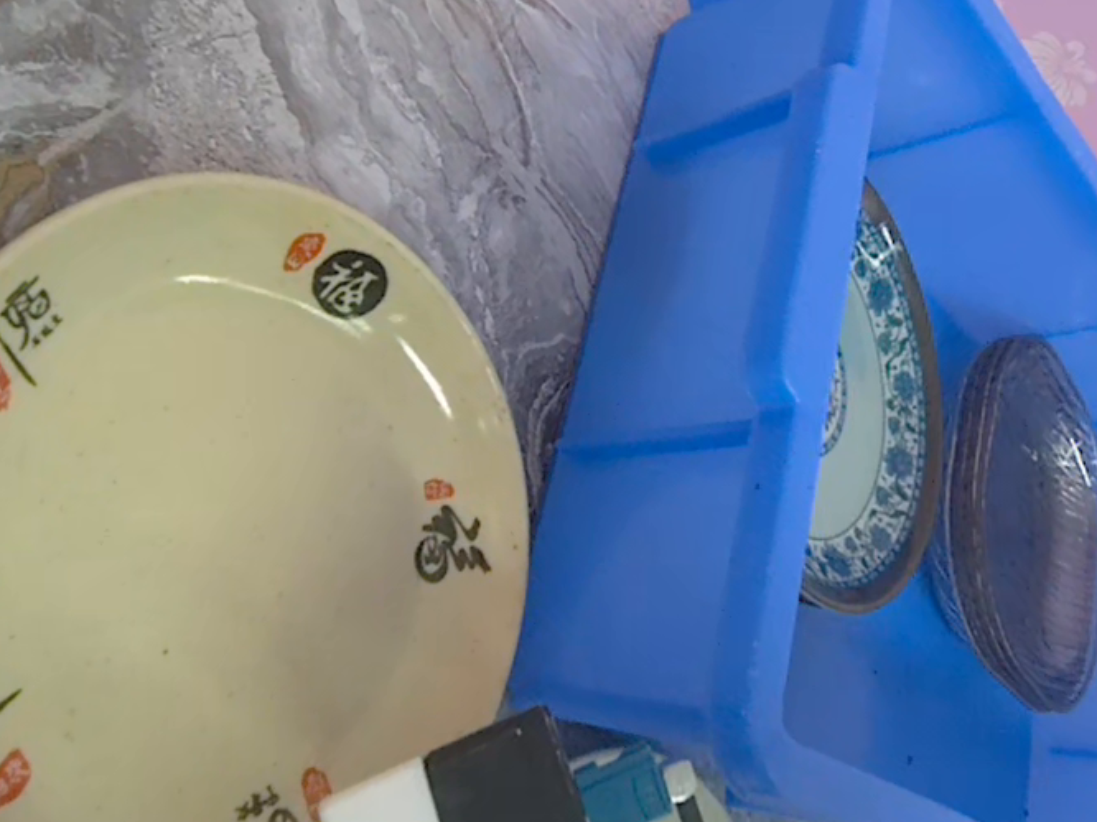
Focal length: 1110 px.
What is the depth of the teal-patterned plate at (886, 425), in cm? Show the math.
True size ~ 13.2 cm
Edges: (861, 611), (909, 257)
Size in the image = sqrt((909 - 861)**2 + (611 - 257)**2) = 357 px
Distance = focal length * true size / size in the image = 1110 * 13.2 / 357 = 41.0 cm
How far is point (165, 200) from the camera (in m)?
0.230
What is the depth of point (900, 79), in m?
0.387
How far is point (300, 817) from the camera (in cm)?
24.7
